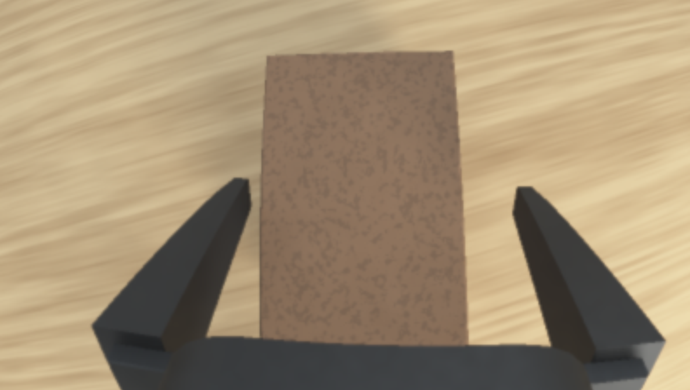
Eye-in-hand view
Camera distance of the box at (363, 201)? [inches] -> That's 6 in.
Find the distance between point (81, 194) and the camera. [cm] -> Around 27 cm.
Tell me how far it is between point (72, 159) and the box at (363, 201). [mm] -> That's roughly 197 mm.
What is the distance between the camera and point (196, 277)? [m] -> Looks like 0.13 m.
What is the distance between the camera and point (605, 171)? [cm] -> 25 cm.
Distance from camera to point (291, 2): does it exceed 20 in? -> no
